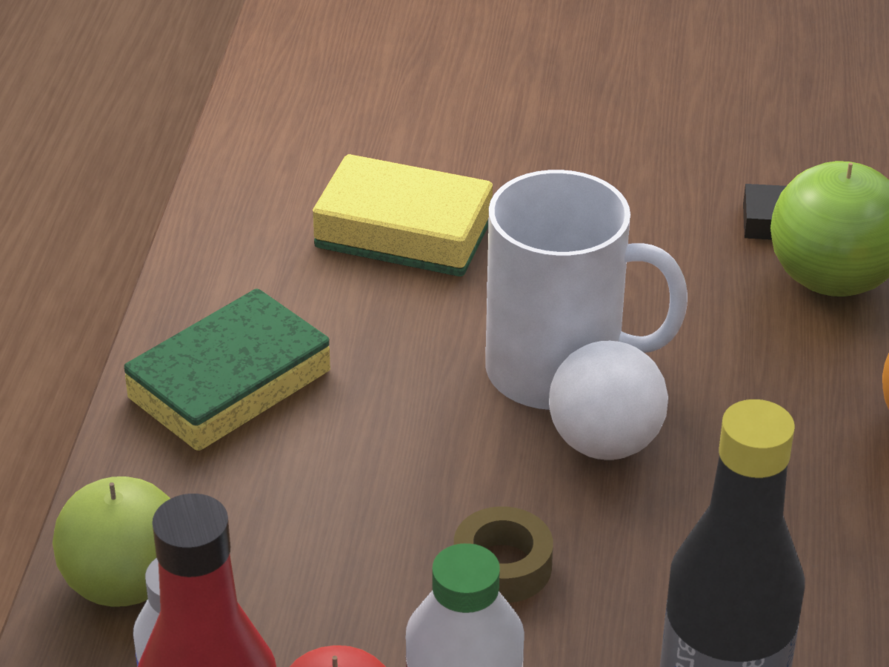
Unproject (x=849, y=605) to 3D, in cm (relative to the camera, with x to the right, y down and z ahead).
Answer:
(21.4, 14.3, 112.1)

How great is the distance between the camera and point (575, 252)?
1164 mm

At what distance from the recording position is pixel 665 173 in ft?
4.64

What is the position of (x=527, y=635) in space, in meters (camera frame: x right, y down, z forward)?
(0.043, 0.157, 1.104)

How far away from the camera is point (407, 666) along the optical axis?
97.6 centimetres

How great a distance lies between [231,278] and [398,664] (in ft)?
1.09

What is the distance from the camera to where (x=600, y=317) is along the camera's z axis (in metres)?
1.20

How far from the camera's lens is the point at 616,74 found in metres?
1.50

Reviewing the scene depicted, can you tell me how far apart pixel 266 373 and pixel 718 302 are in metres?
0.29

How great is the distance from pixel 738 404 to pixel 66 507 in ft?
1.26

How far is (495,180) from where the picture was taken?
1407 millimetres

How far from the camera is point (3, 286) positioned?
7.774 feet

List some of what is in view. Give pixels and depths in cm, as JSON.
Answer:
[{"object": "sponge", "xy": [403, 215], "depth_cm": 132.7}]

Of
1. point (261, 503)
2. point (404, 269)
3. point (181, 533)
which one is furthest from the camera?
point (404, 269)

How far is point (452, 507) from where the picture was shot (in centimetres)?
117.5

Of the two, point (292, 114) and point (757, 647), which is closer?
point (757, 647)

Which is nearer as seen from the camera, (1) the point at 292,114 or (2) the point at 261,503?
(2) the point at 261,503

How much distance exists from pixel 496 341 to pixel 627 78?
34.3cm
